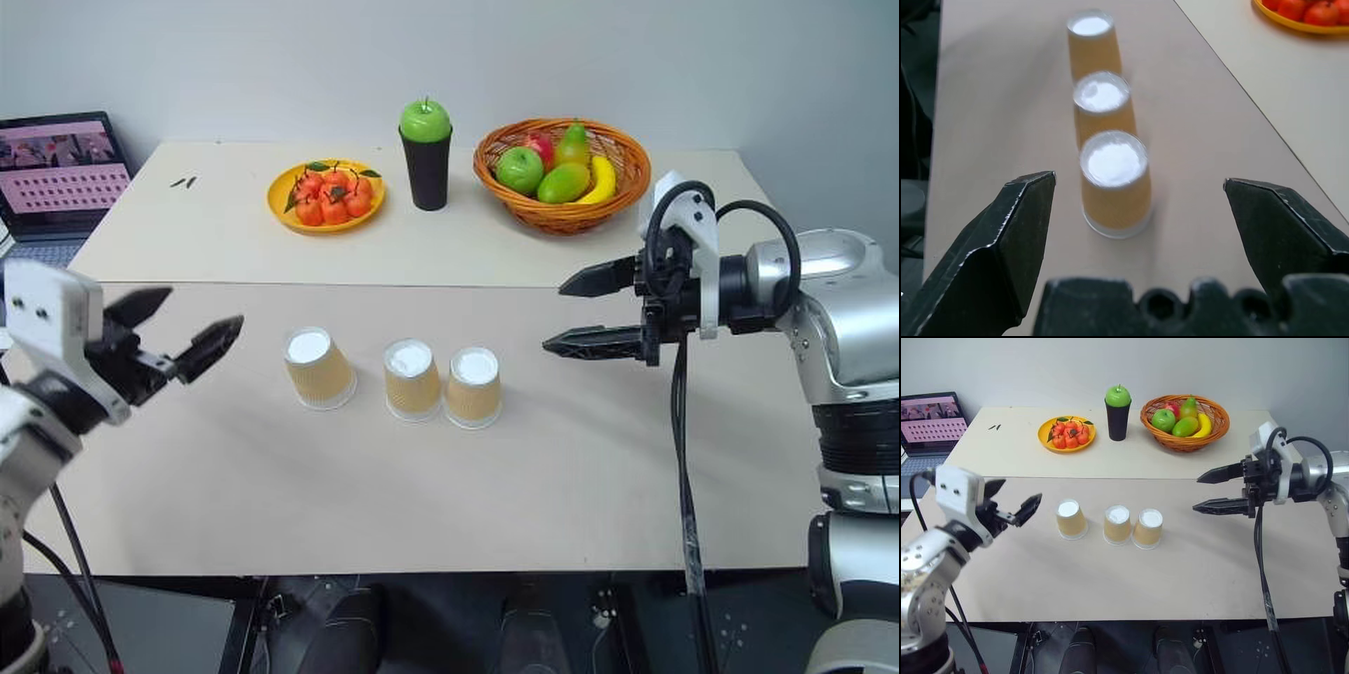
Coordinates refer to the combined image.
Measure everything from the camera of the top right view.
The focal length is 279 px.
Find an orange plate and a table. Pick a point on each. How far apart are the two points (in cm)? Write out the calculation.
Orange plate: at (1306, 27), depth ≈ 39.5 cm
Table: at (1006, 84), depth ≈ 38.3 cm
Offset across the image ≈ 43.1 cm
Depth offset = 39.5 - 38.3 = 1.2 cm
Straight-line distance = √(offset across the image² + depth offset²) = √(43.1² + 1.2²) = 43.1 cm
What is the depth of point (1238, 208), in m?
0.094
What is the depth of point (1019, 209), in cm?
6.8
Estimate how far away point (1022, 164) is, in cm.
30.8
